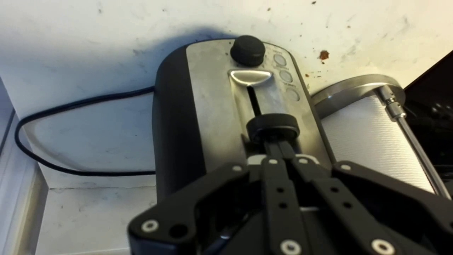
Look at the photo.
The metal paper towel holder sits 34.4 centimetres from the camera.
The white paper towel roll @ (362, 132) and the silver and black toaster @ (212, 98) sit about 23.9 centimetres from each other.
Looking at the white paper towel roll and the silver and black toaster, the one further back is the white paper towel roll.
